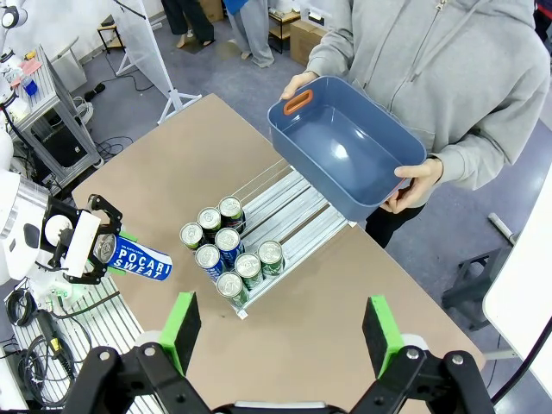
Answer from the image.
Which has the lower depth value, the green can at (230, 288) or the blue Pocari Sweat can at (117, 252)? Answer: The blue Pocari Sweat can, I think.
